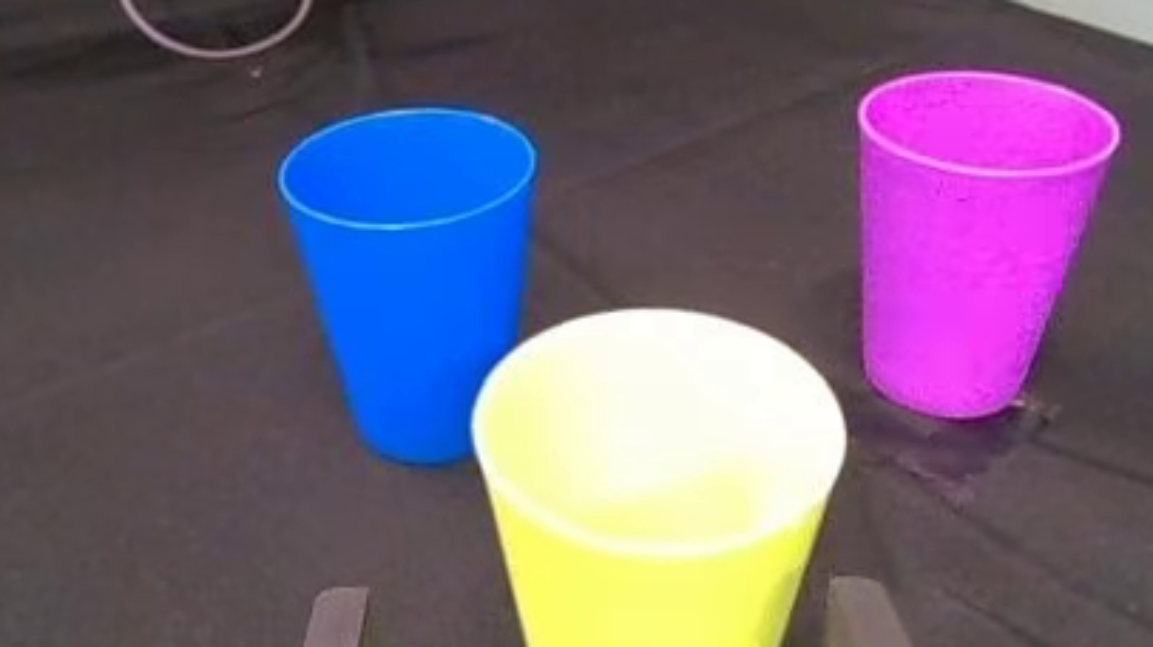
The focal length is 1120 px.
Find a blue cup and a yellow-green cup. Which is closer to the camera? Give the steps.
Blue cup: pixel (444, 188), depth ≈ 31.2 cm
Yellow-green cup: pixel (660, 446), depth ≈ 22.6 cm
Depths: 22.6 < 31.2
Answer: yellow-green cup
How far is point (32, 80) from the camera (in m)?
0.54
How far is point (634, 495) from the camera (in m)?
0.23
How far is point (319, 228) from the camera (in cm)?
25.8
